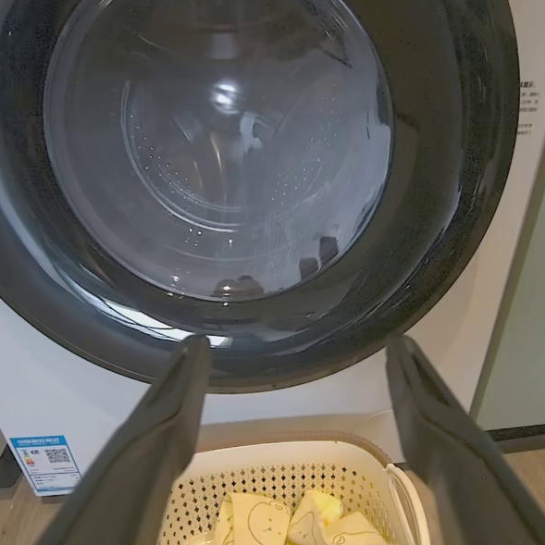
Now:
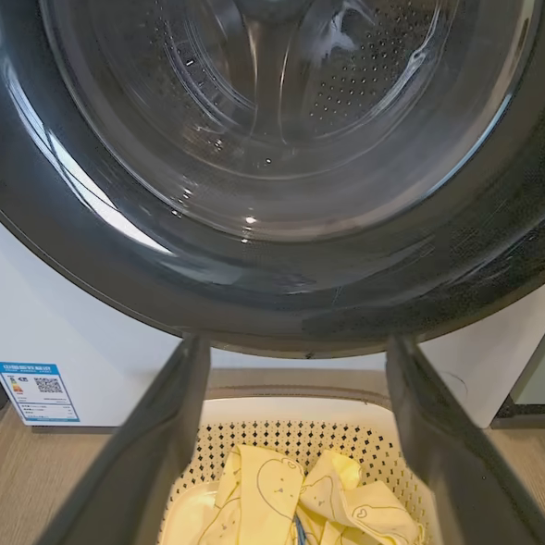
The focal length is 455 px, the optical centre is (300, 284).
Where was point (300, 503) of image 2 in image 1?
[288, 540]
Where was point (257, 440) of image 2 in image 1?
[246, 488]
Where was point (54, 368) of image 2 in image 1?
[62, 439]
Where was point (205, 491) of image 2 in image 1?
[203, 541]
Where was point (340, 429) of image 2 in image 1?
[319, 469]
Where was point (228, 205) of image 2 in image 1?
[201, 286]
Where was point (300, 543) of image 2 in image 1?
out of view
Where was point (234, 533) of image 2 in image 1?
out of view
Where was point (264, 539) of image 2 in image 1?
out of view
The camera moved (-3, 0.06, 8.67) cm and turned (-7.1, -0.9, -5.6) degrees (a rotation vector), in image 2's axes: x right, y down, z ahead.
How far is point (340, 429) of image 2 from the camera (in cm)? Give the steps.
Same point in image 1: (319, 469)
Lens distortion: small
Corrected for the turn = (319, 469) rotated by (7.1, 0.9, 5.6) degrees = (311, 408)
Disparity in x = 311 - 340 = -29 px
Pixels from centre = 311 - 300 = 11 px
Depth = (focal length × move right - pixels from centre × move ahead) / disparity = (455 × (-3) - 11 × 8.67) / (-29) = (-1365 - 95.37) / (-29) = -1460.37 / (-29) = 50.4 cm
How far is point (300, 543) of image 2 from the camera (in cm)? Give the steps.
Same point in image 1: out of view, so can't triangulate
Estimated depth ≈ 42.7 cm
